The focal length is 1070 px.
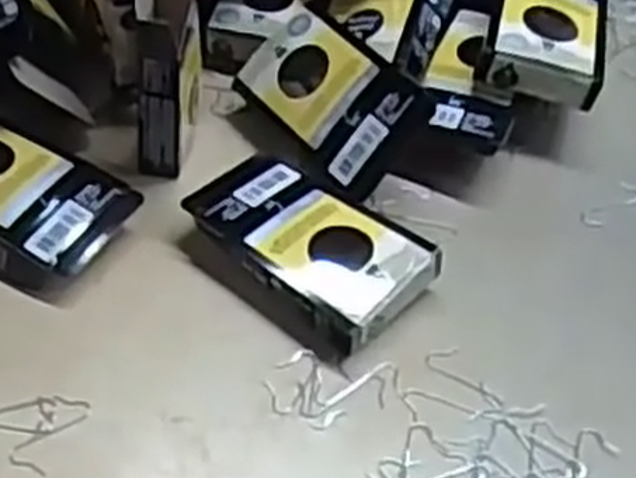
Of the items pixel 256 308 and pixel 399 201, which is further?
pixel 399 201

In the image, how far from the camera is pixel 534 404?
0.420 metres

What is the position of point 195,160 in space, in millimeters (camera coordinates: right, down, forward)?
(-57, -36, 496)

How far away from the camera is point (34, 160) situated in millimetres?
459

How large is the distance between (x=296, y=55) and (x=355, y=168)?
6.7 cm

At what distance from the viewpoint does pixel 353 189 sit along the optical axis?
0.468 m

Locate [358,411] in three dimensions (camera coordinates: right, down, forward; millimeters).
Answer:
(15, 67, 412)

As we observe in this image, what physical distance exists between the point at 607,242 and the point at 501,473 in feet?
0.436

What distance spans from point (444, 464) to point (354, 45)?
191 millimetres

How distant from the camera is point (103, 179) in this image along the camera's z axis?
0.458 m

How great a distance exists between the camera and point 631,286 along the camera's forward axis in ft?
1.532

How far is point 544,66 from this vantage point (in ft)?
1.609

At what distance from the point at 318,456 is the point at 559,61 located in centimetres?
21.4

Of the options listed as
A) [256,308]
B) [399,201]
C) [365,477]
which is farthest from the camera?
[399,201]

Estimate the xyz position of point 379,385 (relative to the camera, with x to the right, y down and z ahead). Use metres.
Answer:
(0.024, 0.058, 0.420)

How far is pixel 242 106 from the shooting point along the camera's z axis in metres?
0.512

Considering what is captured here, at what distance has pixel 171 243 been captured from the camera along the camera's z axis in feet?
1.514

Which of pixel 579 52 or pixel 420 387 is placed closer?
pixel 420 387

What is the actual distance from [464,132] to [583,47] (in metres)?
0.070

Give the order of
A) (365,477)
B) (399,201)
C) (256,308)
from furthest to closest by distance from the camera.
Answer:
(399,201) → (256,308) → (365,477)

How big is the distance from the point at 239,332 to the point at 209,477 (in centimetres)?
6.6

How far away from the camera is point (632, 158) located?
1.691 ft
